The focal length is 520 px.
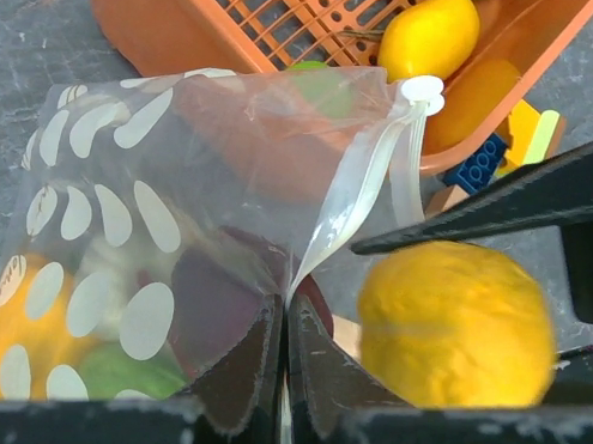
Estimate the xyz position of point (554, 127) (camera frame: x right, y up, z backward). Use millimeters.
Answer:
(241, 88, -488)

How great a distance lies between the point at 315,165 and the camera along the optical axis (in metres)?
0.14

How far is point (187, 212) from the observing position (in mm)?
172

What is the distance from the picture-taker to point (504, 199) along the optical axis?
0.15m

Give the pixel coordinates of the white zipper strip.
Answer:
(351,193)

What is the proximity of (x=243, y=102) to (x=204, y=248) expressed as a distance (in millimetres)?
50

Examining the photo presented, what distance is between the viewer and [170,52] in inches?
11.69

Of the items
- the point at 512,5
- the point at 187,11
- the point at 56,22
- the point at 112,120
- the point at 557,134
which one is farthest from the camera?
the point at 557,134

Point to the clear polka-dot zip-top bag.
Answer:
(137,217)

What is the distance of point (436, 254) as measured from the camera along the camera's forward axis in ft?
0.47

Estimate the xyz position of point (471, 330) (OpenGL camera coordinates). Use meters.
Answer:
(0.044, -0.027, -0.129)

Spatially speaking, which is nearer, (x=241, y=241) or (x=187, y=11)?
(x=241, y=241)

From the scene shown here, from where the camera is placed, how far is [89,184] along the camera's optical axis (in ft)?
0.71

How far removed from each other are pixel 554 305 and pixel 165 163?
17.10 inches

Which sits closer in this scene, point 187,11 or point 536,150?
point 187,11

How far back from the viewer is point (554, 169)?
0.14 meters

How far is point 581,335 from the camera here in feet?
1.63

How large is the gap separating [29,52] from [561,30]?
0.35 metres
